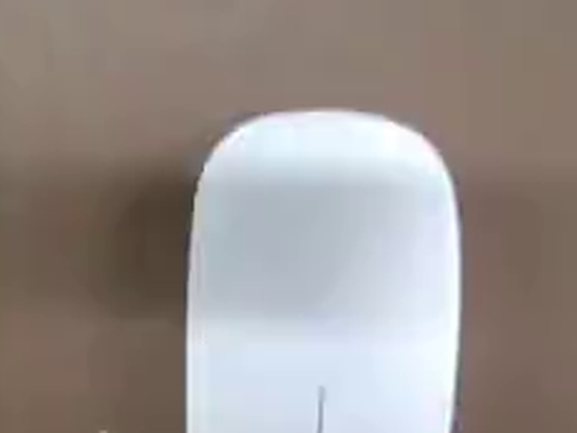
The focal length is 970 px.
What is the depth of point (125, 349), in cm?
22.4
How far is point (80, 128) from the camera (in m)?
0.213
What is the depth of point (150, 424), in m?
0.228
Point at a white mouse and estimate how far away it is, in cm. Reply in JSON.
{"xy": [327, 227], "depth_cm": 20.8}
